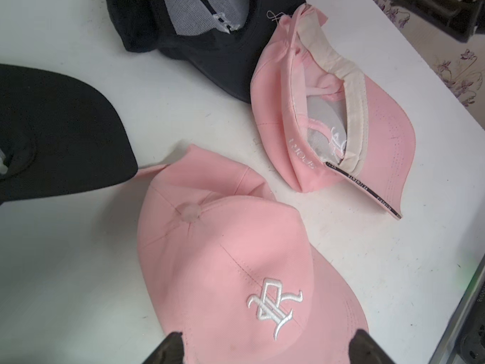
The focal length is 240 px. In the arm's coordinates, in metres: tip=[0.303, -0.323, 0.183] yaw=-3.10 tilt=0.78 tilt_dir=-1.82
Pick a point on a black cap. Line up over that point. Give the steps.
Black cap: pixel (53, 124)
Going straight down, the gripper lands at: (232, 307)
Offset right in the picture ≈ -0.174 m
Offset up in the picture ≈ 0.157 m
Picture right, in the arm's axes = (cos(yaw), sin(yaw)) = (cos(-3.10), sin(-3.10)) = (-0.999, -0.042)
Picture up, in the arm's axes = (-sin(yaw), cos(yaw)) = (0.042, -0.999)
Move = offset right * picture right + offset up * picture up = -0.174 * (-0.999, -0.042) + 0.157 * (0.042, -0.999) = (0.180, -0.150) m
New position = tip + move = (0.303, -0.323) + (0.180, -0.150) = (0.483, -0.473) m
Length of the move = sqrt(0.180^2 + (-0.150)^2) = 0.234 m
Lined up already (within 0.02 m)? 0.234 >= 0.02, so no
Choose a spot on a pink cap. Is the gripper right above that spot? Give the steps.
Pink cap: pixel (336, 131)
Going straight down, the gripper lands at: (232, 307)
Offset right in the picture ≈ 0.140 m
Offset up in the picture ≈ 0.205 m
Picture right, in the arm's axes = (cos(yaw), sin(yaw)) = (cos(-3.10), sin(-3.10)) = (-0.999, -0.042)
Picture up, in the arm's axes = (-sin(yaw), cos(yaw)) = (0.042, -0.999)
Move = offset right * picture right + offset up * picture up = 0.140 * (-0.999, -0.042) + 0.205 * (0.042, -0.999) = (-0.131, -0.211) m
New position = tip + move = (0.303, -0.323) + (-0.131, -0.211) = (0.172, -0.534) m
Length of the move = sqrt((-0.131)^2 + (-0.211)^2) = 0.248 m
Lined up (within 0.02 m)? 0.248 >= 0.02, so no
